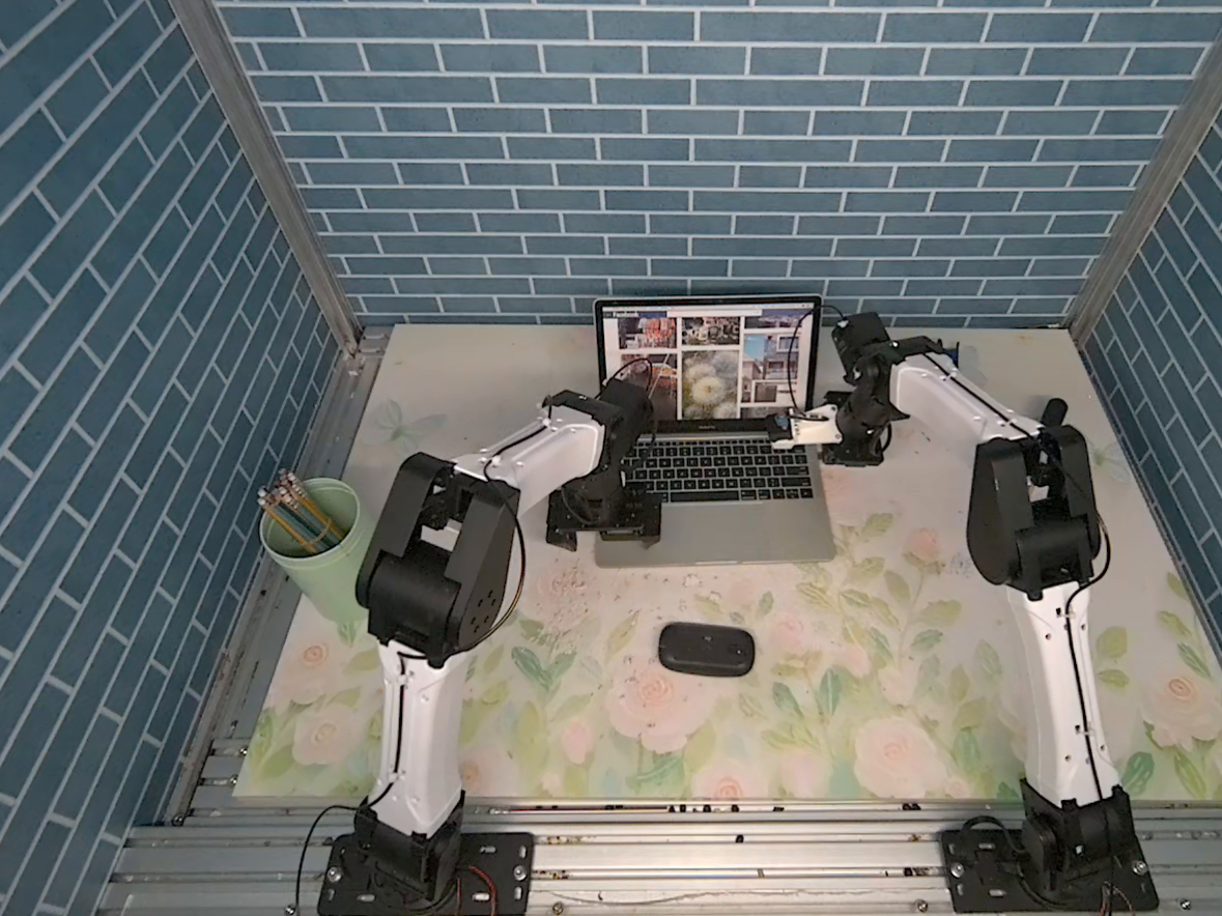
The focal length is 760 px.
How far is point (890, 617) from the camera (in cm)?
92.9
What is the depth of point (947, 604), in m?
0.94
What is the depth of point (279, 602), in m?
0.96
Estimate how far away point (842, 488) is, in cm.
104.2
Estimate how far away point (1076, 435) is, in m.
0.66
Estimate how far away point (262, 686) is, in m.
0.88
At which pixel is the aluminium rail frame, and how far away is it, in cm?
(822, 867), 77.0 cm
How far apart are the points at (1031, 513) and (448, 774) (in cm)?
54.0
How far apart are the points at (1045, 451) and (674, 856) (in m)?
0.54
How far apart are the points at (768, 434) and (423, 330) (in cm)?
62.5
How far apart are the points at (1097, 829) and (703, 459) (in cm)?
59.5
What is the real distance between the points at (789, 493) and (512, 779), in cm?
47.9
